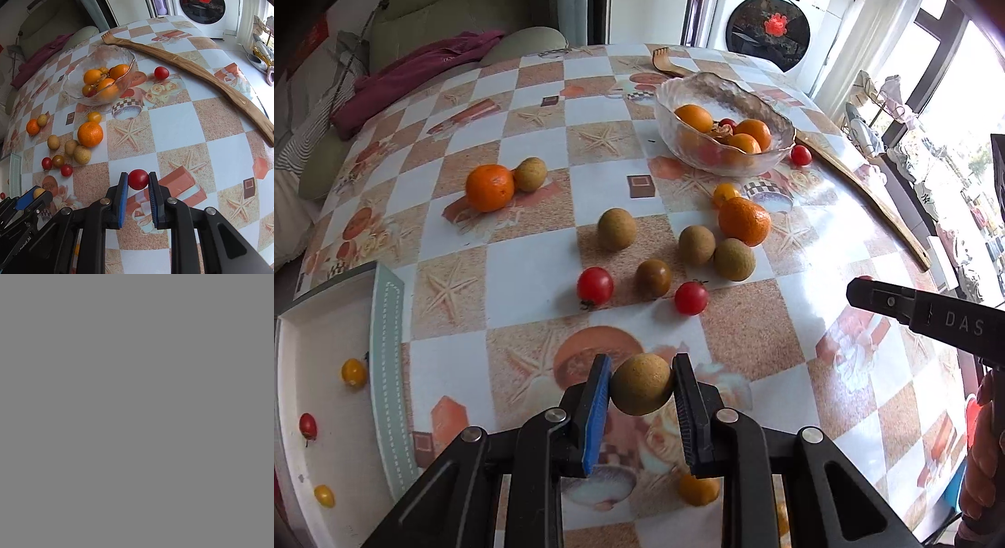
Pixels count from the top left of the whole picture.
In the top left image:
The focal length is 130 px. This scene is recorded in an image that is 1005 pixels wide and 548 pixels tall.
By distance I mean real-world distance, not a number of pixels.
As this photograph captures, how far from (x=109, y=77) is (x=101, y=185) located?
0.168 meters

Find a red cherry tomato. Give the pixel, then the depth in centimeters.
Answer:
[138,179], 11.3 centimeters

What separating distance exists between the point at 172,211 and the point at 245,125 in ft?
0.544

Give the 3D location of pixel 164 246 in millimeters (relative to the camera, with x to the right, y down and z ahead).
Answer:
(34, 134, 115)

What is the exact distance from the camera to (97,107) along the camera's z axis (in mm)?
213

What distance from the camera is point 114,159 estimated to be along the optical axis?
0.172 metres

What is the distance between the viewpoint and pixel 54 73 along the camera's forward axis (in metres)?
0.328

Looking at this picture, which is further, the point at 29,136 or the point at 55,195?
the point at 29,136

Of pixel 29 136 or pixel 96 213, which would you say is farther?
pixel 29 136

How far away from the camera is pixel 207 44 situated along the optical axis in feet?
0.678

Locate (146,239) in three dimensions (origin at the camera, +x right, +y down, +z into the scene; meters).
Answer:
(0.011, 0.127, 0.124)

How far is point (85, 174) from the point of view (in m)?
0.175

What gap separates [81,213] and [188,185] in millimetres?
120

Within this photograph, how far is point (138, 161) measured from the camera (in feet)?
0.535

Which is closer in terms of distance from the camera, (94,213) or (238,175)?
(94,213)

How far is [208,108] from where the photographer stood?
0.163 meters

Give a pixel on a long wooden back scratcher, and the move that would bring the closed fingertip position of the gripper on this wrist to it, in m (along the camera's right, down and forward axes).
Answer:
(193,69), offset (0.091, -0.156, 0.052)

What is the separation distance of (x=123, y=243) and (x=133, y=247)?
0.015 m

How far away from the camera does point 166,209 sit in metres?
0.068
